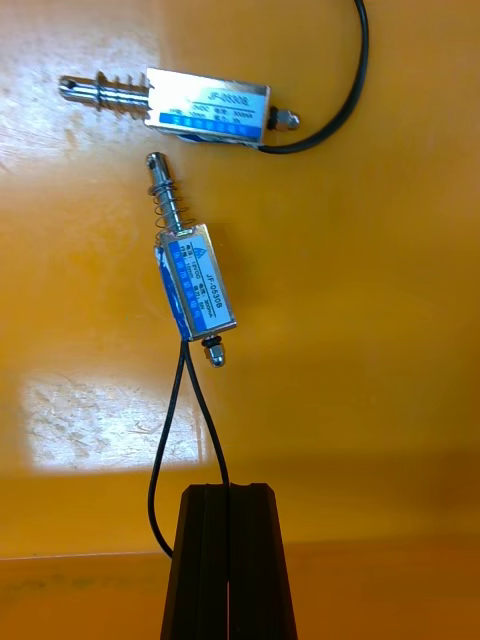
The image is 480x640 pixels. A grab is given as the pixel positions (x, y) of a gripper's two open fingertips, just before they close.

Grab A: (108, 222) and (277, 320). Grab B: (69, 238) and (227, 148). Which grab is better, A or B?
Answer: A

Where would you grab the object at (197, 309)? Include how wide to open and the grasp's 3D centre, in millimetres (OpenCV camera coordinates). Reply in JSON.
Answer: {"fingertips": [[136, 290], [257, 254]], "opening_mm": 40, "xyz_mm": [-11, -12, 123]}

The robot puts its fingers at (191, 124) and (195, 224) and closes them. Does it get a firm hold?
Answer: No

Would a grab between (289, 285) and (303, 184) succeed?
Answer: No

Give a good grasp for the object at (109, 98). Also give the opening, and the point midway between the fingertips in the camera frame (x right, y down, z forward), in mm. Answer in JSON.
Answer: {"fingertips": [[164, 180], [168, 28]], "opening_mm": 37, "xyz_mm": [-17, -54, 106]}

